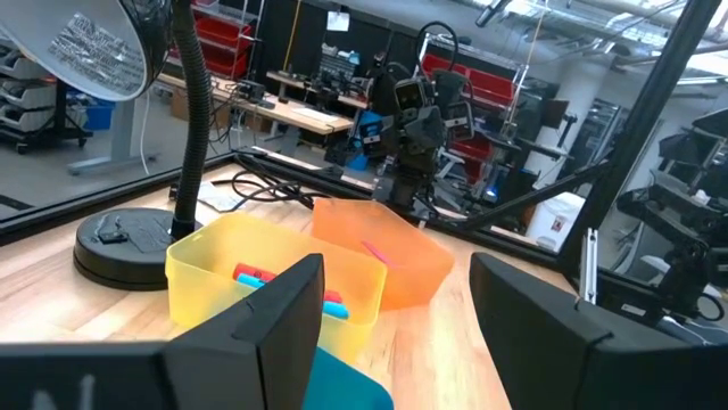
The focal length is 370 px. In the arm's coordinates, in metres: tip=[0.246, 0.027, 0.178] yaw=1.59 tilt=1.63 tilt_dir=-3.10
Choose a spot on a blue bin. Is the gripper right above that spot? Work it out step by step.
Blue bin: pixel (342, 391)
Going straight down, the gripper lands: below the picture
Gap right in the picture ≈ 0.019 m
Gap up in the picture ≈ 0.113 m
Picture right, in the arm's axes = (cos(yaw), sin(yaw)) = (cos(1.59), sin(1.59)) = (-0.019, 1.000)
Picture up, in the arm's axes = (-sin(yaw), cos(yaw)) = (-1.000, -0.019)
Move = gap right * picture right + gap up * picture up = 0.019 * (-0.019, 1.000) + 0.113 * (-1.000, -0.019) = (-0.113, 0.017) m
Goal = tip + move = (0.246, 0.027) + (-0.113, 0.017) = (0.133, 0.044) m
Length of the move = sqrt((-0.113)^2 + 0.017^2) = 0.114 m
Lined up (within 0.02 m)? 0.114 >= 0.02, so no
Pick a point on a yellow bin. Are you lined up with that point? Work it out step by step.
Yellow bin: pixel (239, 239)
Going straight down, the gripper lands: below the picture
Gap right in the picture ≈ -0.116 m
Gap up in the picture ≈ 0.286 m
Picture right, in the arm's axes = (cos(yaw), sin(yaw)) = (cos(1.59), sin(1.59)) = (-0.019, 1.000)
Picture up, in the arm's axes = (-sin(yaw), cos(yaw)) = (-1.000, -0.019)
Move = gap right * picture right + gap up * picture up = -0.116 * (-0.019, 1.000) + 0.286 * (-1.000, -0.019) = (-0.284, -0.121) m
Goal = tip + move = (0.246, 0.027) + (-0.284, -0.121) = (-0.038, -0.094) m
Length of the move = sqrt((-0.284)^2 + (-0.121)^2) = 0.309 m
Lined up (within 0.02 m)? 0.309 >= 0.02, so no
